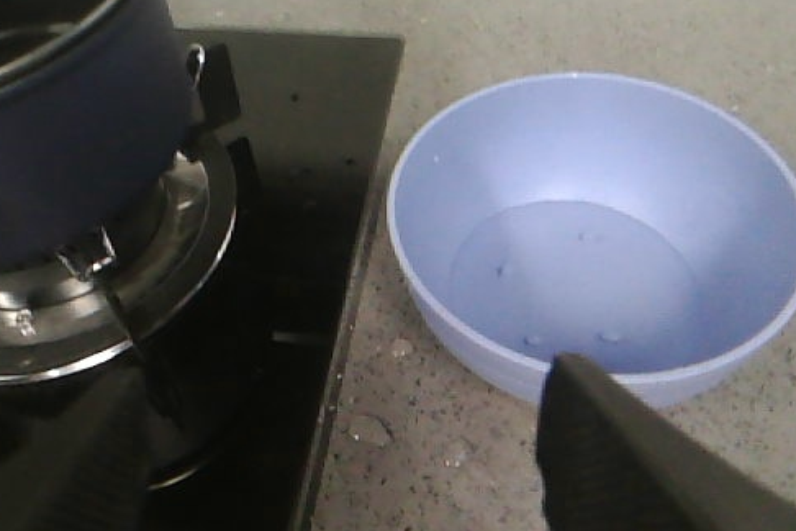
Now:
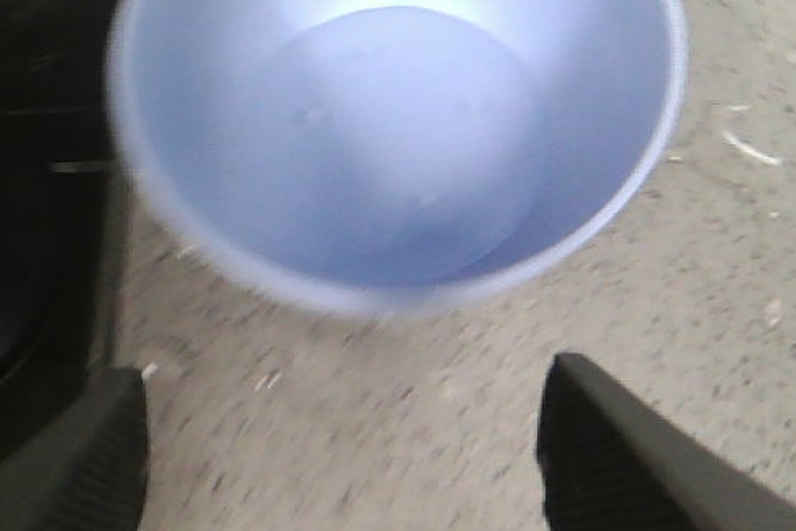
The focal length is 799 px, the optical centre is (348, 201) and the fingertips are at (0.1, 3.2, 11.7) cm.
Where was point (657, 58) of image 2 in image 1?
[794, 256]
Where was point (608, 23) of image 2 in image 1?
[755, 226]
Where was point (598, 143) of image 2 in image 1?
[744, 316]
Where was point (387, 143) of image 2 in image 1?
[567, 298]
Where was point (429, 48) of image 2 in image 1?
[604, 234]
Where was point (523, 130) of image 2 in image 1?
[680, 303]
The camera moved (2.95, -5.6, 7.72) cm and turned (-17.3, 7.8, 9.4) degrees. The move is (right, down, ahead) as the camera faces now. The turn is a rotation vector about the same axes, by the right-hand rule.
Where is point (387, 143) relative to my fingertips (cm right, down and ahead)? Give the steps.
In image 1: (567, 298)
Lens distortion: small
Corrected for the turn = (567, 298) rotated by (17.3, -7.8, -9.4) degrees = (449, 28)
Shift in y = 28 - 143 = -115 px
Pixels from centre = 28 - 201 = -173 px
Depth = (focal length * move down - pixels from centre * move ahead) / shift = (799 * (-5.6) - (-173) * 7.72) / (-115) = (-4474.4 - (-1335.56)) / (-115) = -3138.84 / (-115) = 27.3 cm
Right of the camera = (x - centre x) * depth / focal length = (387 - 348) * 27.3 / 799 = 1.3 cm
Down from the camera = (y - centre y) * depth / focal length = (143 - 201) * 27.3 / 799 = -2.0 cm
From the fingertips = (right, down, depth) - fingertips = (1.3, -2.0, 27.3) - (0.1, 3.2, 11.7) = (1.2, -5.2, 15.6) cm
Between the fingers? no
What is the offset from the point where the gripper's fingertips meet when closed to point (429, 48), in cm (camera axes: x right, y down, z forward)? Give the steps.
In image 1: (604, 234)
Lens distortion: small
Corrected for the turn = (604, 234) rotated by (17.3, -7.8, -9.4) degrees = (478, -43)
Shift in y = -43 - 48 = -91 px
Pixels from centre = -43 - 201 = -244 px
Depth = (focal length * move down - pixels from centre * move ahead) / shift = (799 * (-5.6) - (-244) * 7.72) / (-91) = (-4474.4 - (-1883.68)) / (-91) = -2590.72 / (-91) = 28.5 cm
Right of the camera = (x - centre x) * depth / focal length = (429 - 348) * 28.5 / 799 = 2.9 cm
Down from the camera = (y - centre y) * depth / focal length = (48 - 201) * 28.5 / 799 = -5.5 cm
From the fingertips = (right, down, depth) - fingertips = (2.9, -5.5, 28.5) - (0.1, 3.2, 11.7) = (2.8, -8.7, 16.8) cm
Between the fingers? no
